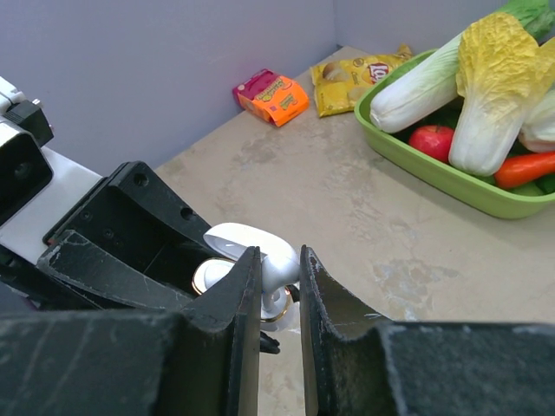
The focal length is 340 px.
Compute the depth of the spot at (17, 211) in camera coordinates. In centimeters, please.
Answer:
Close to 16.9cm.
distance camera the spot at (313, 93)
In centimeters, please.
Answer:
It's 79.4cm away.
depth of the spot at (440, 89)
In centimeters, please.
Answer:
About 51.1cm from the camera.
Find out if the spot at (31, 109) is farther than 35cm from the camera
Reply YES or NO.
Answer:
NO.
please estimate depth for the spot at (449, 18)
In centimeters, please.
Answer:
Somewhere near 64.6cm.
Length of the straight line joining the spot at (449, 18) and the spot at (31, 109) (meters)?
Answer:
My estimate is 0.729m.
